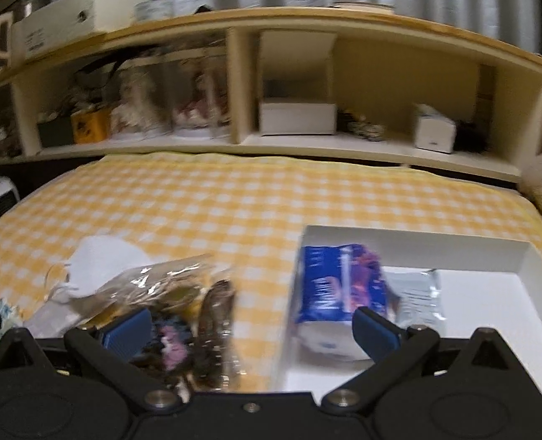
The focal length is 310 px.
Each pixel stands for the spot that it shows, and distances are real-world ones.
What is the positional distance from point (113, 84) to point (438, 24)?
0.775 meters

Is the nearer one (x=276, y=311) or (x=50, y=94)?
(x=276, y=311)

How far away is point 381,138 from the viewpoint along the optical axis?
2.272 ft

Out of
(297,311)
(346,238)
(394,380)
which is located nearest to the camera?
(394,380)

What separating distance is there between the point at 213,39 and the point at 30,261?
0.565 metres

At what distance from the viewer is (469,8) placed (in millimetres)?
610

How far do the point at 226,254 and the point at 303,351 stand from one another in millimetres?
166

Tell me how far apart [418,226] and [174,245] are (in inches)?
13.62

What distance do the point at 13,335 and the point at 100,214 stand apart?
0.433 m

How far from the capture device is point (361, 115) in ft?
2.515

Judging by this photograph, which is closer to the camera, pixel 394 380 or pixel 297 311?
pixel 394 380

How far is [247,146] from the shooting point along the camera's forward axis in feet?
2.082

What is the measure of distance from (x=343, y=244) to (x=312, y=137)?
397 millimetres

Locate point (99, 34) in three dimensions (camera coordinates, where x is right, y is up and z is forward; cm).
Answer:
(-37.8, 42.4, 53.0)

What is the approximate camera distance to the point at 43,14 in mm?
465

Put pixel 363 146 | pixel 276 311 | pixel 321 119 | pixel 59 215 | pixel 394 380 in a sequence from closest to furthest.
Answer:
pixel 394 380 < pixel 276 311 < pixel 59 215 < pixel 363 146 < pixel 321 119

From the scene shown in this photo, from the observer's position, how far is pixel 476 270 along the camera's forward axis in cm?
33.6

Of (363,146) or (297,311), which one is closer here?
(297,311)

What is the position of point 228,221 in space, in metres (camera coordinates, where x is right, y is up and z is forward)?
(-0.059, -0.002, 0.438)

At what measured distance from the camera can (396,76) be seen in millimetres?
718

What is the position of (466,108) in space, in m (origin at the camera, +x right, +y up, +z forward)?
(0.559, 0.320, 0.720)

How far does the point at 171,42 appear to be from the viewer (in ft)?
2.077

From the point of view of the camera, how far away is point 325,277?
26.4 cm
